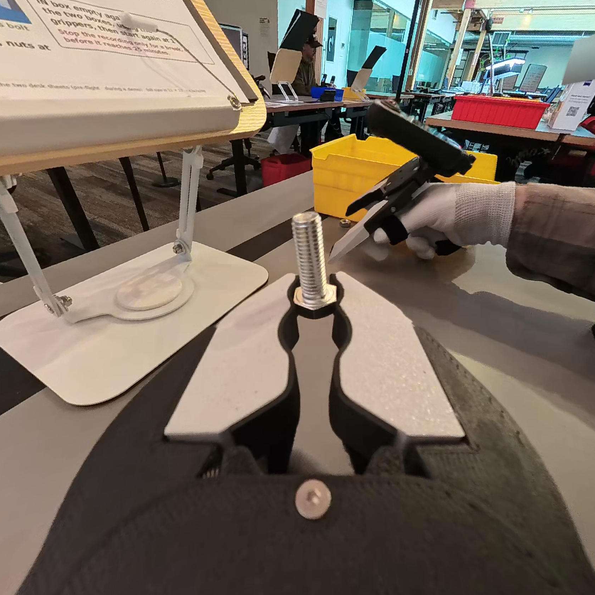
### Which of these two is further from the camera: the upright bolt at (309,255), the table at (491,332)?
table

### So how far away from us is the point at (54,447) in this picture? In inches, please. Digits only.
7.8

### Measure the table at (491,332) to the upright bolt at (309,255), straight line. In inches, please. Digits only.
11.0

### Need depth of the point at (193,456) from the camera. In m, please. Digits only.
0.060

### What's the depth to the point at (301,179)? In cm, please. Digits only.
68.6

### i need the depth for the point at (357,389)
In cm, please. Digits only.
7.2

